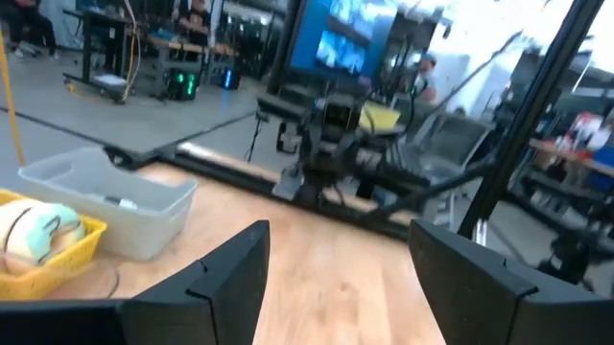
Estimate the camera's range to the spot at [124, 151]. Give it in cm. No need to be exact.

The spot at [124, 151] sits about 63 centimeters away.

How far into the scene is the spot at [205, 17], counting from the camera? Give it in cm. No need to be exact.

The camera is 454 centimeters from the spot at [205, 17].

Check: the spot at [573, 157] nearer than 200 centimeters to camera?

No.

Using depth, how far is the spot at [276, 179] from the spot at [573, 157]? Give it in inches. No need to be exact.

approx 172 inches

